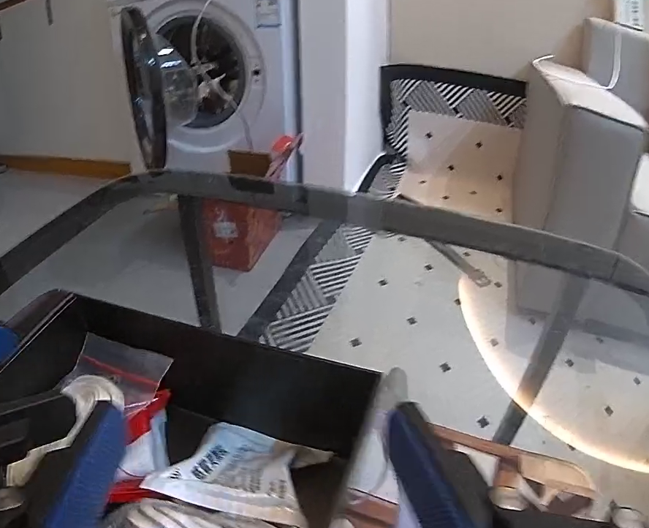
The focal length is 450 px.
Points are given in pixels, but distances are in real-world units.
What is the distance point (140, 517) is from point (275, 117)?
116.2 cm

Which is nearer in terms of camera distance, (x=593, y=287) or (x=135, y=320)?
(x=135, y=320)

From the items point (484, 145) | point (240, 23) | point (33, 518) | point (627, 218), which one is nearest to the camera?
point (33, 518)

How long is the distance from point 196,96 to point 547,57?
1151mm

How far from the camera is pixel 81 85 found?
1.453 m

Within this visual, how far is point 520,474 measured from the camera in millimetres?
214

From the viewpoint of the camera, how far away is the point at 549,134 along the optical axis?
0.915 metres

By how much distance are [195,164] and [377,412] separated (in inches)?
49.14

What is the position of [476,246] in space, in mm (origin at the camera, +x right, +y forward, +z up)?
(161, 454, 20)

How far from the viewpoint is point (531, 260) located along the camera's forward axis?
440 mm

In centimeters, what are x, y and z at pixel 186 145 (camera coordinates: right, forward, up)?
(-40.7, 127.8, 36.2)

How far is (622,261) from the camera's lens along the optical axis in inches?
16.12

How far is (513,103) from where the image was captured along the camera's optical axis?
141.5 centimetres

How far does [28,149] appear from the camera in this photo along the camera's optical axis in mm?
1739

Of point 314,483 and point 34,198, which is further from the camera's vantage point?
point 34,198

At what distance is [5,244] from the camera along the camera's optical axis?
49.77 inches

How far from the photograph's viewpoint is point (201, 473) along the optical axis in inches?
6.73

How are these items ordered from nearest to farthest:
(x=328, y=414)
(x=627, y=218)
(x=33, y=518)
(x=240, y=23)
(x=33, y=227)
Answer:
(x=33, y=518), (x=328, y=414), (x=627, y=218), (x=240, y=23), (x=33, y=227)

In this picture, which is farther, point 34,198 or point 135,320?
point 34,198

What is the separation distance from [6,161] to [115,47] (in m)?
1.172

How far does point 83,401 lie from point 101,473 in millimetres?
126

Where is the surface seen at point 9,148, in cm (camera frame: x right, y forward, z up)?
(-152.8, 177.3, 61.1)

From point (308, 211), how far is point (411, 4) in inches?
50.01
